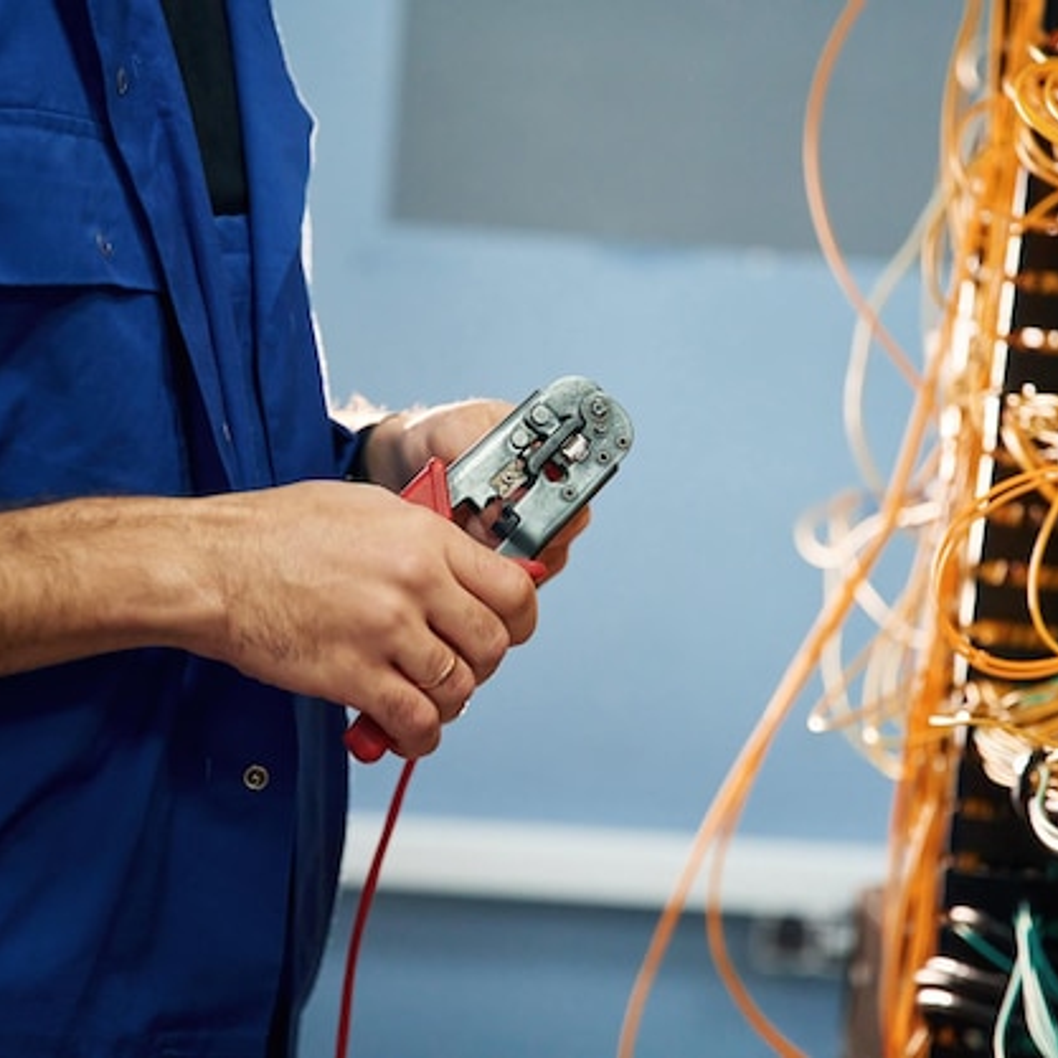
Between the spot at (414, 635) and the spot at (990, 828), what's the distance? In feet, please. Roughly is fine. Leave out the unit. 1
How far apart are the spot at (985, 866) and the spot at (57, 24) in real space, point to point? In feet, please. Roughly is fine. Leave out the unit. 2
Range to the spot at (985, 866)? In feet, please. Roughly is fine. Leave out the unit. 5
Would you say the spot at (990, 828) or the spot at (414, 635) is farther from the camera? spot at (990, 828)
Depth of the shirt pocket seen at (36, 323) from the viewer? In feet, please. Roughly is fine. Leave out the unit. 4
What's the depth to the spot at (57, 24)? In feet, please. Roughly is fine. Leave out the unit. 4
